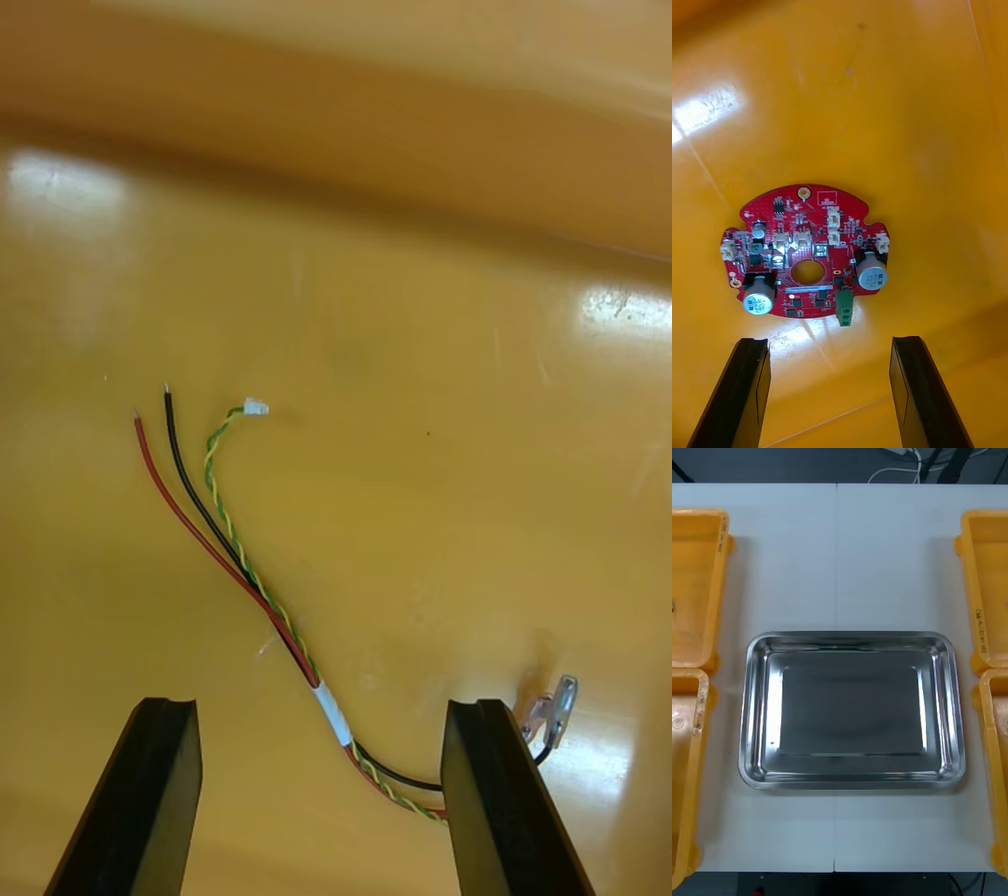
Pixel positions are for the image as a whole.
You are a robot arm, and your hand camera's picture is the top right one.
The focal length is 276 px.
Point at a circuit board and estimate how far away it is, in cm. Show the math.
Pixel: (805, 252)
Edges: (721, 241), (886, 263)
Size in the image = sqrt((886 - 721)^2 + (263 - 241)^2) = 166 px
Actual size ≈ 9.0 cm
Distance from the camera = focal length * actual size / size in the image = 276 * 9.0 / 166 = 15.0 cm
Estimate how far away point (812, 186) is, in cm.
13.6
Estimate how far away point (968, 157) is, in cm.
15.4
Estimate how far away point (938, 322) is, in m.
0.190
